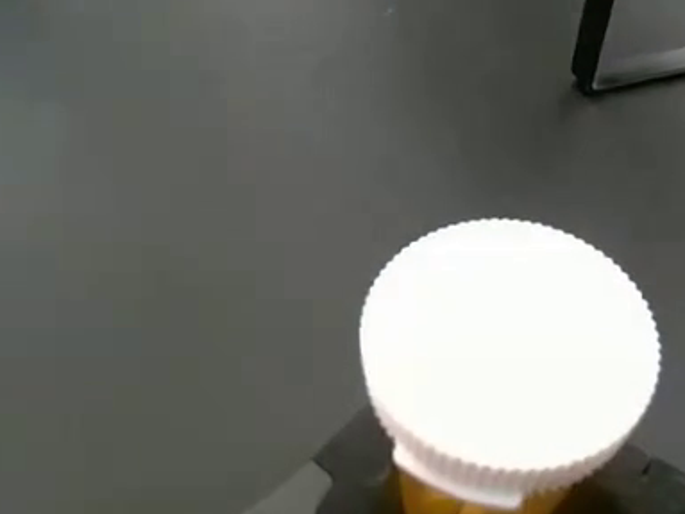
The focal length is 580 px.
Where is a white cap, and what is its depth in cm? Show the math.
Position in the image: (512, 350)
Edge pixels: (377, 413), (640, 295)
Span in pixels = sqrt((640 - 377)^2 + (413 - 295)^2) = 288 px
Actual span ≈ 2.8 cm
Distance from the camera = focal length * actual span / span in pixels = 580 * 2.8 / 288 = 5.6 cm
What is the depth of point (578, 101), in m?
0.173
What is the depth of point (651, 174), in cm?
15.5
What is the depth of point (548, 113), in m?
0.170
